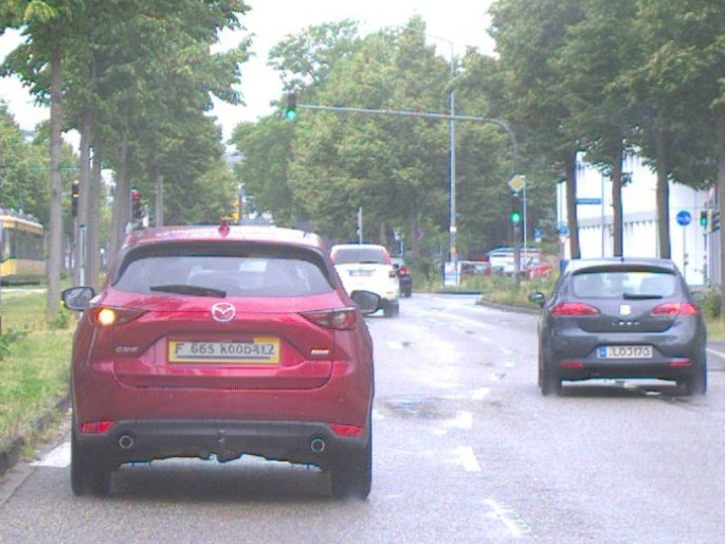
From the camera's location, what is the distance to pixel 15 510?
68.5ft

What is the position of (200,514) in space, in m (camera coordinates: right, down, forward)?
(-0.93, 1.38, 20.68)

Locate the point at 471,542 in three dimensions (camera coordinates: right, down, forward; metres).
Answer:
(0.58, 1.43, 19.30)

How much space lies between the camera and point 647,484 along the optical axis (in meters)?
24.5

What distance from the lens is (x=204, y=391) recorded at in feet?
68.5

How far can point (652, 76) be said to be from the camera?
76813mm

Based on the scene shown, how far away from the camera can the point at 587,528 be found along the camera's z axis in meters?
20.3

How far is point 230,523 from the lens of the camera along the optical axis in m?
20.1

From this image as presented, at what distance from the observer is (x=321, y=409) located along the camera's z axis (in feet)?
68.3

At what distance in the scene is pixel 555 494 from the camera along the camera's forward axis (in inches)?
920

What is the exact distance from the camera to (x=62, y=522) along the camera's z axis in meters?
20.4
